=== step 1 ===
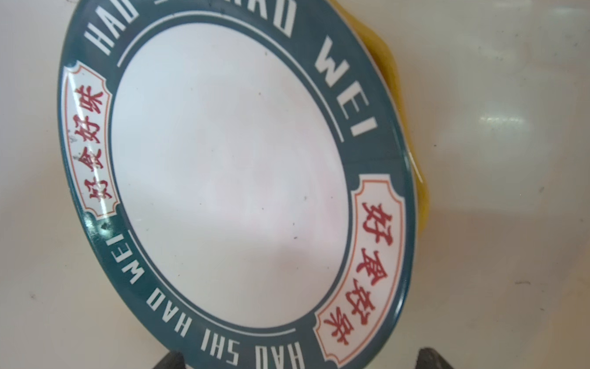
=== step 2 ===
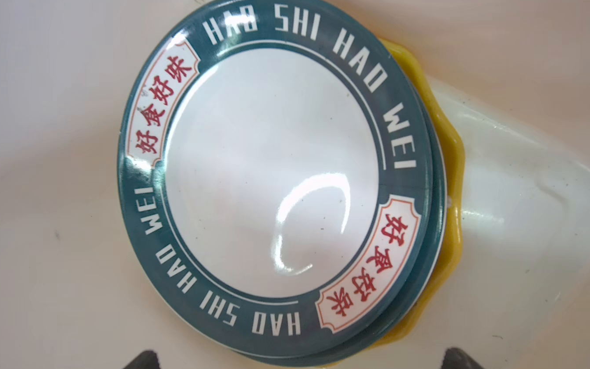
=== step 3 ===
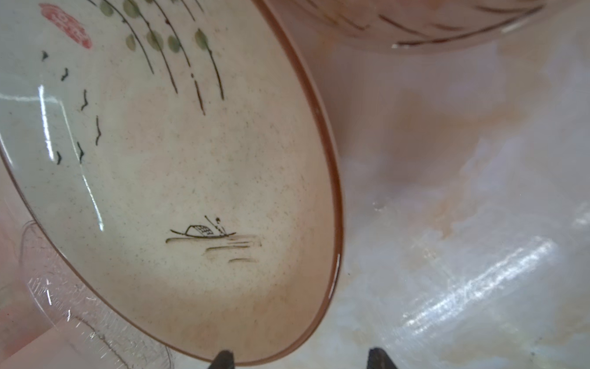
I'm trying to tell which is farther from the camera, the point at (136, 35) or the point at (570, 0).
the point at (136, 35)

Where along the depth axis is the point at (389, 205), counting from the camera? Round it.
approx. 11 cm

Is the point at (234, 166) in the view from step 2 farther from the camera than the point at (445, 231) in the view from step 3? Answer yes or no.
yes

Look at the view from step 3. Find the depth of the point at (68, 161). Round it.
approx. 16 cm

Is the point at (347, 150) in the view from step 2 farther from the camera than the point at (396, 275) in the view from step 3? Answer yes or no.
yes

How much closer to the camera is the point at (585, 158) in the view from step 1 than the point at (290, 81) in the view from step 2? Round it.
5 cm

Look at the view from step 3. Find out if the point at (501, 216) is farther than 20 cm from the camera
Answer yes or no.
no

